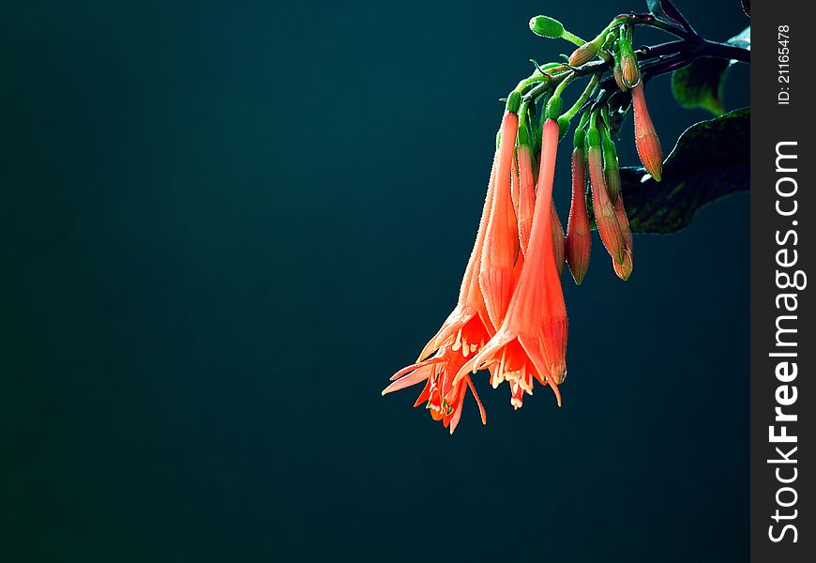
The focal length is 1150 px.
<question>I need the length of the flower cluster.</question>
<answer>0.092m</answer>
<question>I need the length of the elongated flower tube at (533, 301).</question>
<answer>0.053m</answer>
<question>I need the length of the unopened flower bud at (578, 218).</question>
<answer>0.032m</answer>
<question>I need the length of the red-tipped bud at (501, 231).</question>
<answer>0.044m</answer>
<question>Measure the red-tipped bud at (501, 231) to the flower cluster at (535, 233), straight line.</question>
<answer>0.009m</answer>
